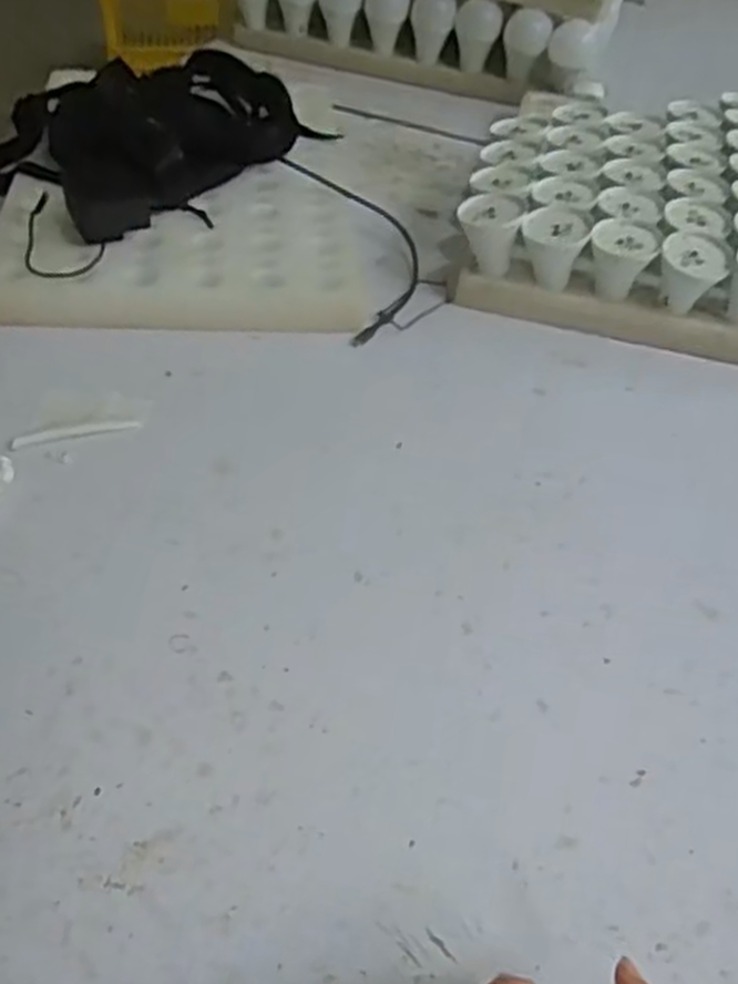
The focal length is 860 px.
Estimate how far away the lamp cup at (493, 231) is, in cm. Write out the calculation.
Endpoints: (490, 193), (490, 277)
Physical span ≈ 8.6 cm
Span in the image = 277 − 193 = 84 px
Depth = focal length × physical span ÷ span in the image = 860 × 8.6 ÷ 84 = 88.0 cm
